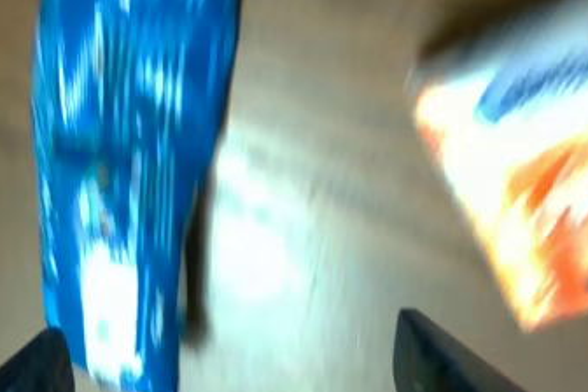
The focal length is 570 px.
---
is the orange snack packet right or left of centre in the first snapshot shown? right
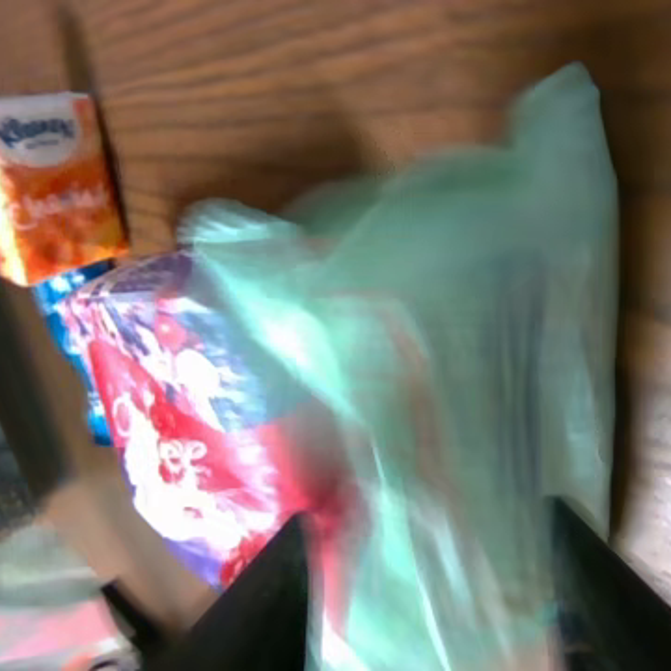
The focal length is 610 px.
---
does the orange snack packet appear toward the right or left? left
